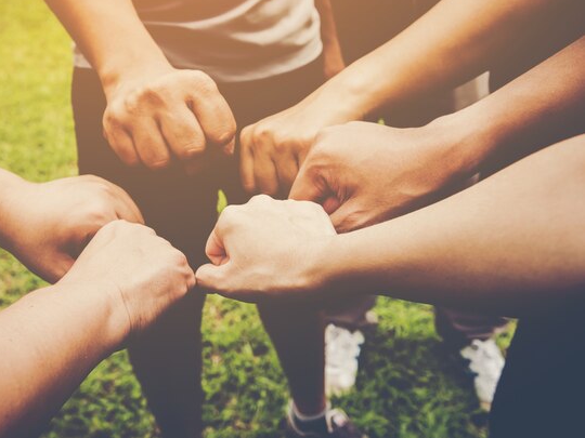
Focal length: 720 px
<question>The shoe seen at (484, 369) less wide than 0.14 feet?</question>
<answer>no</answer>
<question>Can you tell whether the white sneaker seen at (341, 359) is broader than 0.5 feet?</question>
<answer>no</answer>
<question>Work out how far the shoe seen at (484, 369) is from the camera's viewpoint.</question>
<answer>5.9 feet</answer>
